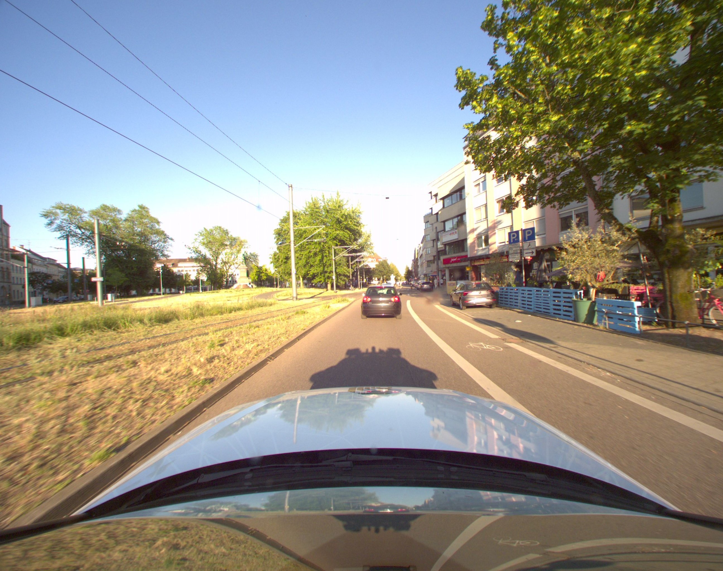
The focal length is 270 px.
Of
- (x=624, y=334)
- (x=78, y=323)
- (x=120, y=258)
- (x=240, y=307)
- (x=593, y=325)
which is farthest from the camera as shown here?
(x=120, y=258)

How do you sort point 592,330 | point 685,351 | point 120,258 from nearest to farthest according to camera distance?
point 685,351, point 592,330, point 120,258

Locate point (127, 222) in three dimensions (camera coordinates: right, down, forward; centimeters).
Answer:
(-5418, -1369, 6127)

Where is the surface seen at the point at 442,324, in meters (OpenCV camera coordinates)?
(2.72, 1.44, 9.68)

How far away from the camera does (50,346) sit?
7230mm

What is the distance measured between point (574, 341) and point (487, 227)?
24.2 meters

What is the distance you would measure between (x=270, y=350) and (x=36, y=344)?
7.07m

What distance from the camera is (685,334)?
6.25 metres

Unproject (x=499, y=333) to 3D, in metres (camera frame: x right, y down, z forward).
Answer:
(3.91, 1.45, 7.96)

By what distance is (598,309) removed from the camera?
7.90m

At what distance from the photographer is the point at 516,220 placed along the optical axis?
24.6 meters

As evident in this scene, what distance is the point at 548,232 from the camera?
21.6 metres

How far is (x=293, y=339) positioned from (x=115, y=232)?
70581mm

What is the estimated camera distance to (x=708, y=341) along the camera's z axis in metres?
5.65

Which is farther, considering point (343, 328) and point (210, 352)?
point (343, 328)

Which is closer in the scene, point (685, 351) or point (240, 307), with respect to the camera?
point (685, 351)

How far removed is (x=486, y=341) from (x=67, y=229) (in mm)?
76912

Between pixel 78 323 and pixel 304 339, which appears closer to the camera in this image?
pixel 304 339

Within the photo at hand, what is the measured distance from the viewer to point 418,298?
82.5ft

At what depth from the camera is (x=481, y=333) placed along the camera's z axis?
8064 millimetres

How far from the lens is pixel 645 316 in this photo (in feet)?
21.0

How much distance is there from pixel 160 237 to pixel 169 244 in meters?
5.06

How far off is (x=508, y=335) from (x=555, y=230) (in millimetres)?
17882
